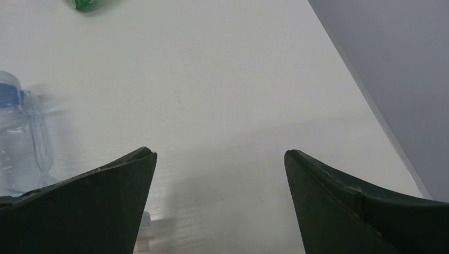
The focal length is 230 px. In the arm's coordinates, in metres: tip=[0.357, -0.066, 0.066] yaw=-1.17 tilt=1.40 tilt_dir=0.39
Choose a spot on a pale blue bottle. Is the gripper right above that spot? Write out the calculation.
Pale blue bottle: at (21, 138)
Going straight down, the gripper lands at: (214, 181)
Error right in the picture: about -0.181 m
Error up in the picture: about 0.035 m
Picture right, in the arm's axes = (cos(yaw), sin(yaw)) = (cos(-1.17), sin(-1.17)) = (0.390, -0.921)
Picture up, in the arm's axes = (-sin(yaw), cos(yaw)) = (0.921, 0.390)
Move = error right * picture right + error up * picture up = -0.181 * (0.390, -0.921) + 0.035 * (0.921, 0.390) = (-0.038, 0.180) m
New position = tip + move = (0.357, -0.066) + (-0.038, 0.180) = (0.319, 0.114) m
Distance to move = sqrt((-0.038)^2 + 0.180^2) = 0.184 m
Lined up (within 0.02 m)? 0.184 >= 0.02, so no
